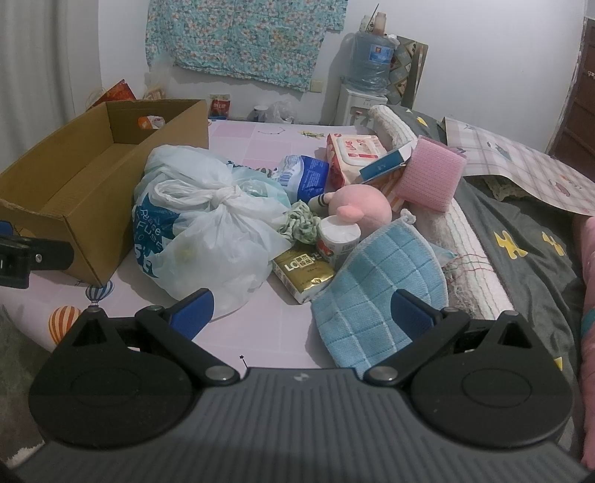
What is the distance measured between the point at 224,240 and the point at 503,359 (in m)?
0.244

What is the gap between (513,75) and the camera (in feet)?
4.509

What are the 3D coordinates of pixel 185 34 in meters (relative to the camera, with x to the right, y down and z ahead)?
(-0.782, -1.352, 1.411)

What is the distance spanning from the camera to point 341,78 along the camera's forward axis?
64.86 inches

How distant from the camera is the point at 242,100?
1.762 m

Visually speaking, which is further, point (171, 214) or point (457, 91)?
point (457, 91)

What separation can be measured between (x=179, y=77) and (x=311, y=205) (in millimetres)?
1848

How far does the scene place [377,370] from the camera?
2.39 inches

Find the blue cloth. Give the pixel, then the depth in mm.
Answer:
(379, 290), 256 mm

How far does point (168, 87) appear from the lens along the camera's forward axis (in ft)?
5.449

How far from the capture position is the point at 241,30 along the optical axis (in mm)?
1430

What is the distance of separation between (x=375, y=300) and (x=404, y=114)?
1.892 feet

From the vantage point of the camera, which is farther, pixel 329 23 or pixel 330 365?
pixel 329 23

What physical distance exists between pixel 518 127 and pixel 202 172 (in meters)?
2.437

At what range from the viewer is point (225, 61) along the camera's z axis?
155.9 centimetres

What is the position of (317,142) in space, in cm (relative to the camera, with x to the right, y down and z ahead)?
(3.6, -22.1, 64.5)

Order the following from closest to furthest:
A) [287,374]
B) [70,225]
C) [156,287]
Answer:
[287,374]
[70,225]
[156,287]

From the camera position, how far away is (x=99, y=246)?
0.259 meters
